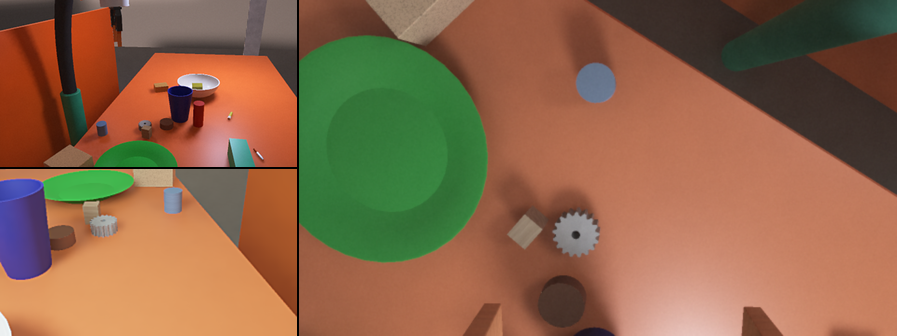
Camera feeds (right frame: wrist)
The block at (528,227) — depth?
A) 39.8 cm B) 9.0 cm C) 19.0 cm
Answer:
A)
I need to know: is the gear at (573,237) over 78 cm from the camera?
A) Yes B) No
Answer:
B)
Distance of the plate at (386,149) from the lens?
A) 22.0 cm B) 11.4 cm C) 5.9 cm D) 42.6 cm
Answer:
D)
